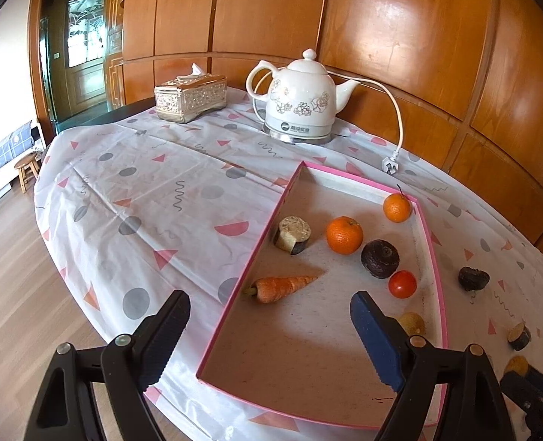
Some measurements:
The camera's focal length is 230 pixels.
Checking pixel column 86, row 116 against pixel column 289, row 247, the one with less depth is pixel column 289, row 247.
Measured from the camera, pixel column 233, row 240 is twenty-four centimetres away.
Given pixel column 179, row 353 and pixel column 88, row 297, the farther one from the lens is pixel column 88, row 297.
